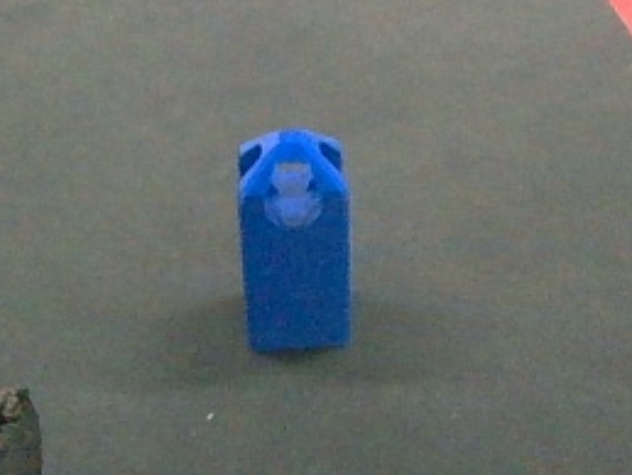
what depth is point (420, 153) at
Answer in a sentence.

The depth is 60.1 centimetres.

Distance of point (420, 153) relative to point (322, 55)? Tell me briefly.

Around 17.1 centimetres.

Tell me how far it is between point (322, 148) and point (113, 265). Tell me briefly.

Around 14.5 centimetres.

